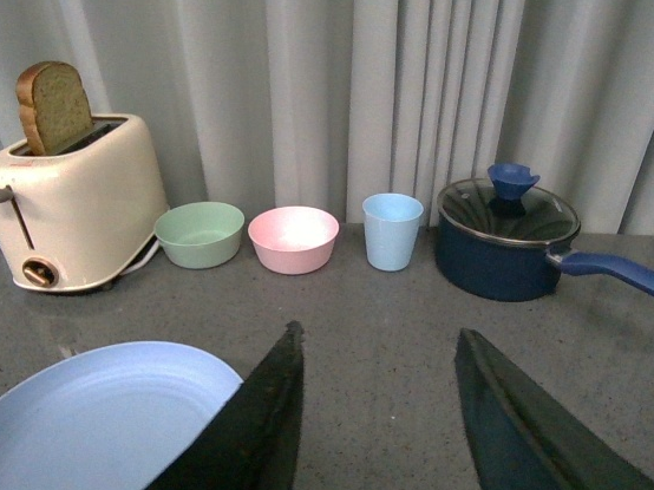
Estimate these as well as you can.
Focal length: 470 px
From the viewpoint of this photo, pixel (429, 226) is 28.2 in away.
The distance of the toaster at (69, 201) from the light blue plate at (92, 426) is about 9.5 in.
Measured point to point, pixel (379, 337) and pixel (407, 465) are 6.1 in apart.
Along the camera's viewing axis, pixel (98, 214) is 21.2 in out.
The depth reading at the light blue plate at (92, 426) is 15.4 in.
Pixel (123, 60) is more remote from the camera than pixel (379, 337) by 5.1 in.
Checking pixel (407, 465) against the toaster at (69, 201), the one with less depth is pixel (407, 465).
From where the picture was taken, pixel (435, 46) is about 22.3 in away.
